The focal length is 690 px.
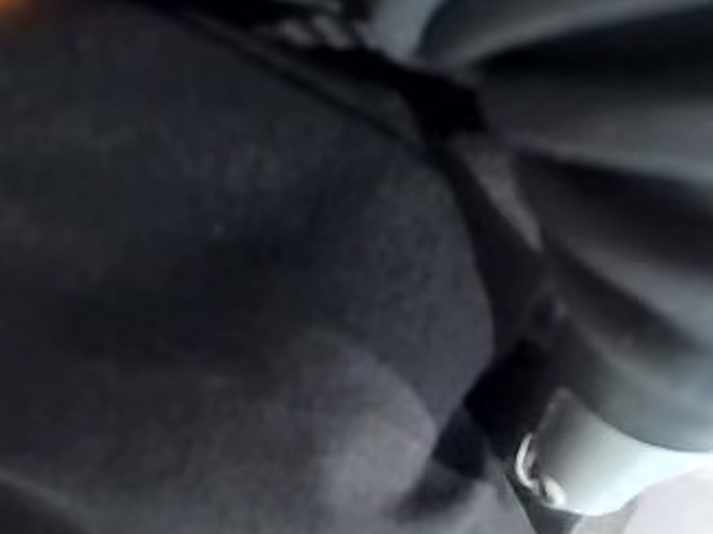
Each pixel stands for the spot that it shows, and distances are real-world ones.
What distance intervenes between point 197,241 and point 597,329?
55 millimetres

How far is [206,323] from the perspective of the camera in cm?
10.1

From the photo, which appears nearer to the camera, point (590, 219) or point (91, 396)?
point (590, 219)

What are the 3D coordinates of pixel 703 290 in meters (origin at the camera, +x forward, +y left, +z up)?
(0.067, -0.033, -0.002)

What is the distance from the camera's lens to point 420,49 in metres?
0.075

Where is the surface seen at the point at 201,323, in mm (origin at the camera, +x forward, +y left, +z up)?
(101, 22, -8)

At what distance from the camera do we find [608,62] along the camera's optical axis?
6.1 cm

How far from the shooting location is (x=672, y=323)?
7.1 centimetres

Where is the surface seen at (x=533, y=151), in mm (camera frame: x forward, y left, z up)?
(75, -18, 11)

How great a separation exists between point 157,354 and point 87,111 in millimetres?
33

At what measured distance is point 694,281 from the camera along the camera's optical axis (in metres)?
0.067

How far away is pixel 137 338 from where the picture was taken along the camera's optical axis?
0.333ft

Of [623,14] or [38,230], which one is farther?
[38,230]

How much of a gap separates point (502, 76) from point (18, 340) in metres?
0.077

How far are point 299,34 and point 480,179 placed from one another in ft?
0.093

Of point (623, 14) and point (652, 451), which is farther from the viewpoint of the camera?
point (652, 451)

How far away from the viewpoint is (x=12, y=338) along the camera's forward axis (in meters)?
0.102

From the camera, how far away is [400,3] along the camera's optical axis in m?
0.071

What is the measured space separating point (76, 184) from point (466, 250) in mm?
53

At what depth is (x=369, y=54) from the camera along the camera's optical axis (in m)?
0.091
